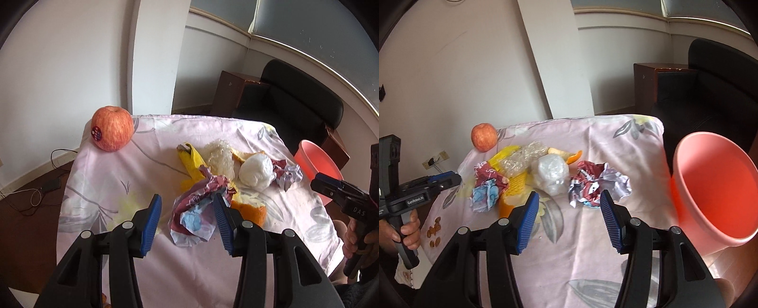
Input: need distance the apple at column 112, row 128 to the white plastic wad at column 256, row 173
Give it in mm.
Output: 242
Input: how much further is the white plastic wad at column 256, row 173 than the pale floral cloth at column 114, row 189 from the cam
Give it in mm.
Output: 31
Input: what depth is the apple at column 112, row 128 at
Give it in mm.
Output: 205
Input: Which is closest to the camera between point column 276, row 79 and the banana peel at column 193, row 163?
Output: banana peel at column 193, row 163
